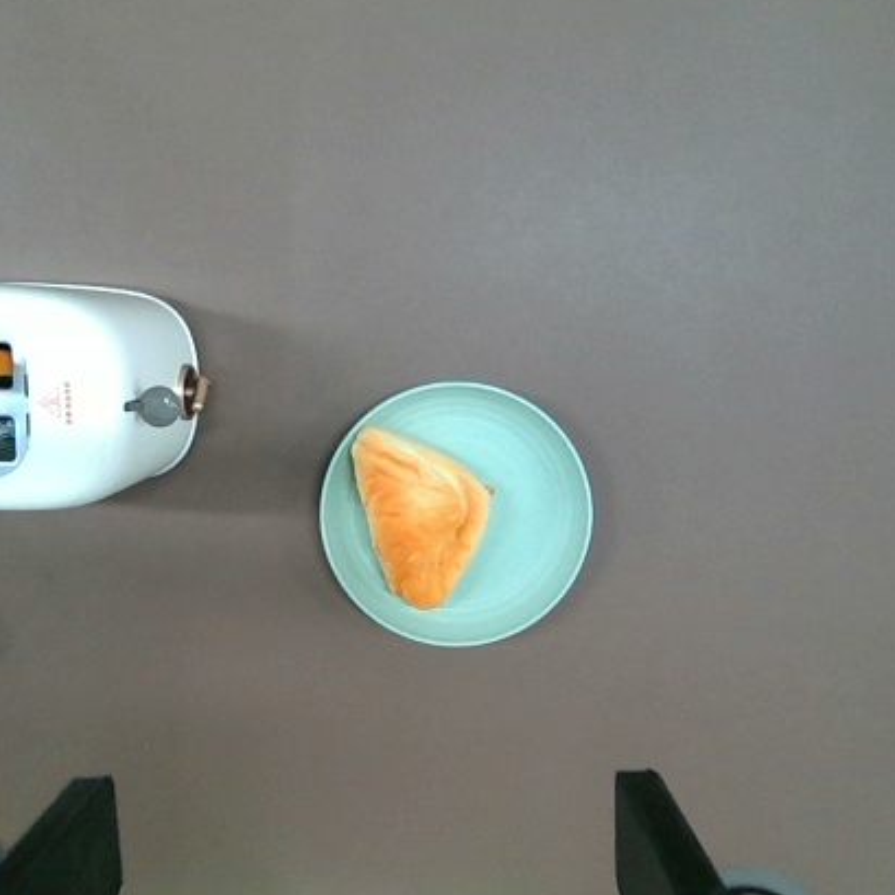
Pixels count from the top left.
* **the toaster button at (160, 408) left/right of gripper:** left
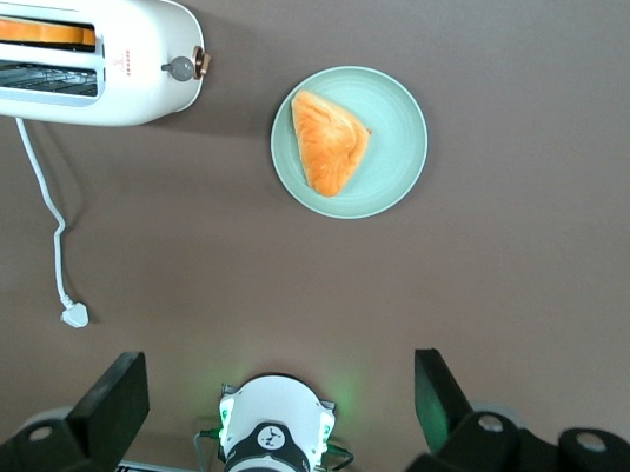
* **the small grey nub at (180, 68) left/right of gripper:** left
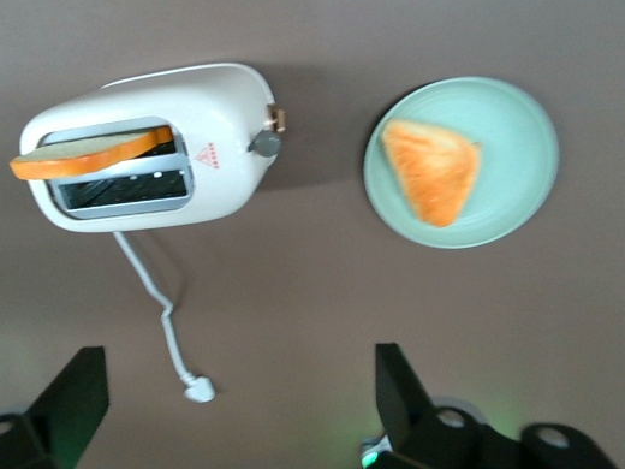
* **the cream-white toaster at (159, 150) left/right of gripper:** left
